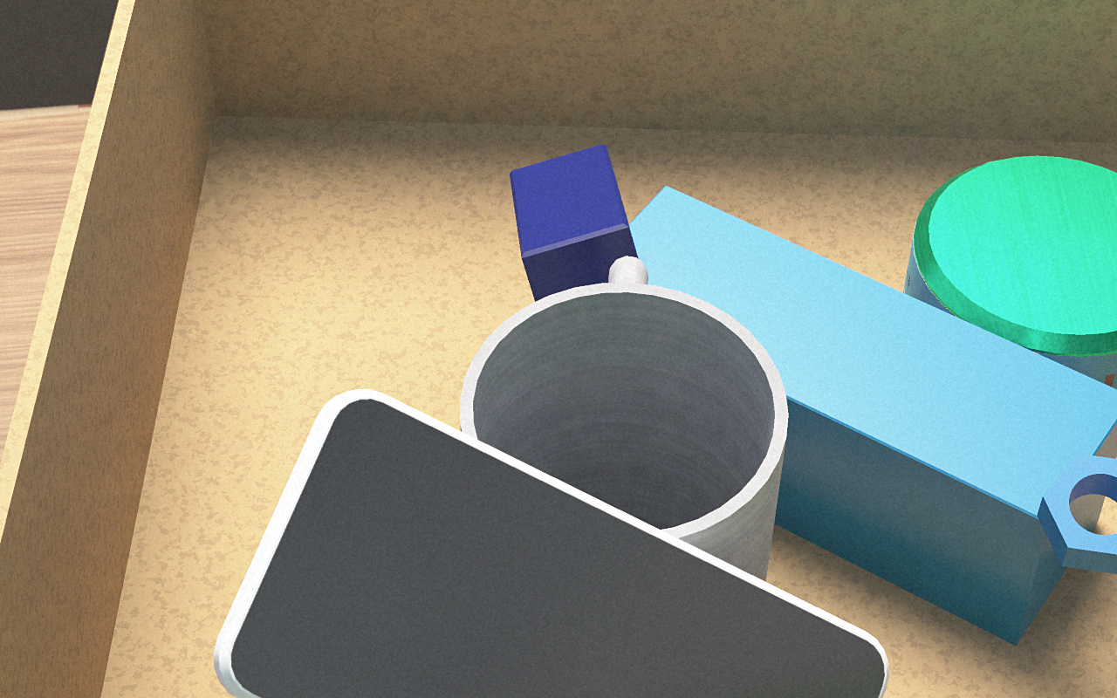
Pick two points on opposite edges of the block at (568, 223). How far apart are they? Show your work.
Actual span ≈ 2.9 cm
Endpoints: (518, 238), (623, 208)
Apparent span = √((623 - 518)² + (238 - 208)²) = 109 px
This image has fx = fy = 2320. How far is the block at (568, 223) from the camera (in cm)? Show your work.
Depth = focal length × actual span / apparent span = 2320 × 2.9 / 109 = 61.7 cm
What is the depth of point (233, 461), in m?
0.671
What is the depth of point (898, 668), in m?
0.624
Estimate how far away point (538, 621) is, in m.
0.481
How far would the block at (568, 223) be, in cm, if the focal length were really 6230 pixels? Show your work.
Depth = focal length × actual span / apparent span = 6230 × 2.9 / 109 = 165.8 cm
